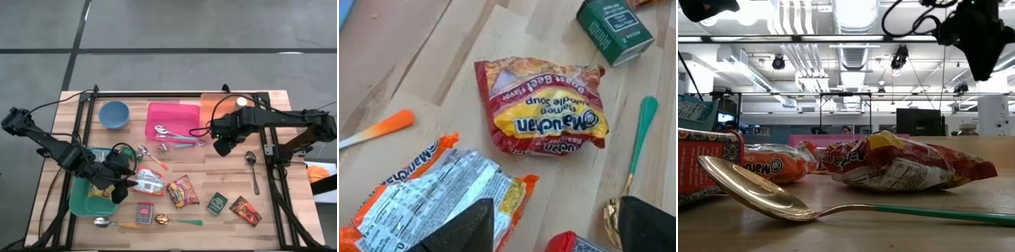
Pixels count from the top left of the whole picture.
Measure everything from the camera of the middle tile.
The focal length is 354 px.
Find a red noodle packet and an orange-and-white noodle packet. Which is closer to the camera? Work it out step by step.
Red noodle packet: at (540, 105), depth ~ 32.8 cm
Orange-and-white noodle packet: at (436, 206), depth ~ 27.0 cm
Depths: 27.0 < 32.8
Closer: orange-and-white noodle packet
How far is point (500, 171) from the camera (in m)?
0.307
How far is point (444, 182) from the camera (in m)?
0.279
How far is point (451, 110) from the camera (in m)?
0.346
